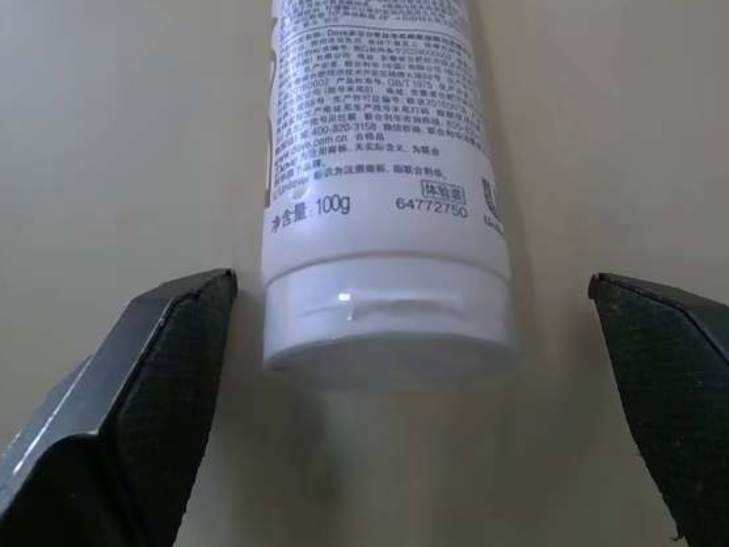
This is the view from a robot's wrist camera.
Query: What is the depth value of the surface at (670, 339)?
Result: Around 7.5 centimeters
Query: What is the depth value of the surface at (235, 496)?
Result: Around 9.2 centimeters
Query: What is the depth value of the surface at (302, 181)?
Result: Around 9.0 centimeters
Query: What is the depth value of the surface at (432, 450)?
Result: Around 9.8 centimeters
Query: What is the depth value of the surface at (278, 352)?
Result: Around 8.3 centimeters
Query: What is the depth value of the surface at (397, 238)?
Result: Around 8.3 centimeters
